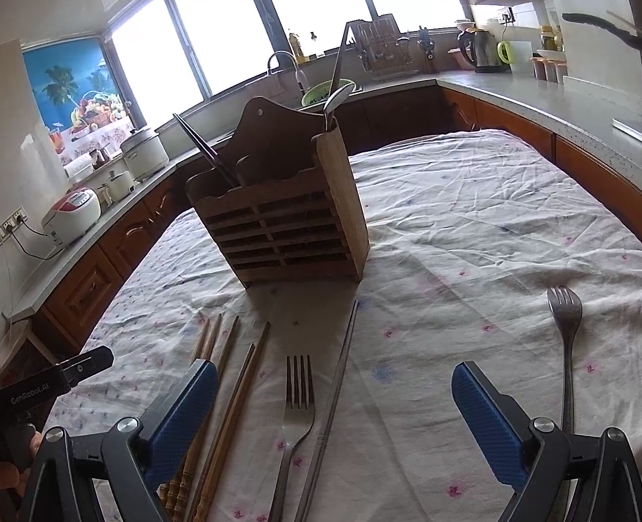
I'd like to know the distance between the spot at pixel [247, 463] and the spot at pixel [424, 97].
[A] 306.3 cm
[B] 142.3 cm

B

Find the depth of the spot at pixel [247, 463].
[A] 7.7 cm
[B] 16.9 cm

B

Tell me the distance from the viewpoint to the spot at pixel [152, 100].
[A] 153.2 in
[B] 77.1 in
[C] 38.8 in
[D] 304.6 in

B

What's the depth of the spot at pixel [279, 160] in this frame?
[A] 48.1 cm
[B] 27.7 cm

B

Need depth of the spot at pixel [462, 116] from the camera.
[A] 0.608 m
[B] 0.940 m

B

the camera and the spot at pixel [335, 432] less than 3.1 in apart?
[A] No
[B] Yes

A

